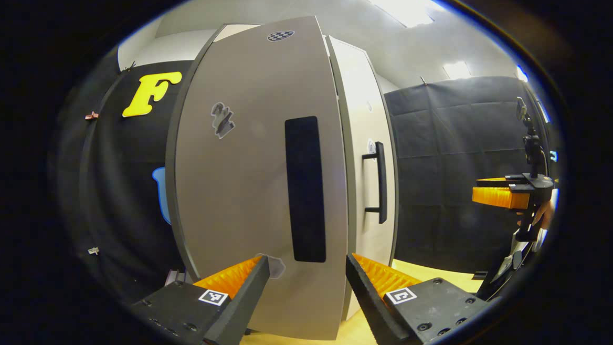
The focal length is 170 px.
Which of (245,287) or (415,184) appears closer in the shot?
(245,287)

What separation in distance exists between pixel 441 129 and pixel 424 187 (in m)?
0.450

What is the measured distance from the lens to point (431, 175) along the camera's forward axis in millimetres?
861

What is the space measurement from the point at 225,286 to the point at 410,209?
1205mm

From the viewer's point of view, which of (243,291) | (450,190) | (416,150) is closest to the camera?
(243,291)

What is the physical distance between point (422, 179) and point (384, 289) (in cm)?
110.7

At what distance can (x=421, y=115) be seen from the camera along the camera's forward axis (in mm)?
898

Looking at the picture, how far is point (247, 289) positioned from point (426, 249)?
126.9 centimetres

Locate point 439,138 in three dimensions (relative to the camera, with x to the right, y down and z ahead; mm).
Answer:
(839, -256, 802)

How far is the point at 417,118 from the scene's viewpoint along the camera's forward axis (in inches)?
36.60

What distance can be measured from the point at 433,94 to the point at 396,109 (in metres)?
0.344

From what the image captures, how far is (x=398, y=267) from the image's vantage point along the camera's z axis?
609 millimetres

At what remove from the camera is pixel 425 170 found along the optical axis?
896mm

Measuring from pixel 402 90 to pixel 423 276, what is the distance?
4.505 feet

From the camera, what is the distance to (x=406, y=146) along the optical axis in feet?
3.344

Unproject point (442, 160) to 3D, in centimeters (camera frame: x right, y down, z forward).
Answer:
(84.5, -9.2, 79.1)

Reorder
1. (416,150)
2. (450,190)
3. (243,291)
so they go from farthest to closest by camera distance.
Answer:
(416,150), (450,190), (243,291)

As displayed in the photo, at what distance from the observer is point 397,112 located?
1061 millimetres

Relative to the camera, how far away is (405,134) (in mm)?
1019

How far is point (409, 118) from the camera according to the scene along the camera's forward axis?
0.987 meters

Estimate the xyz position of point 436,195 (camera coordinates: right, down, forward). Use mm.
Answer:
(825, 157, 825)

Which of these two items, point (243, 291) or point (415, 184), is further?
point (415, 184)
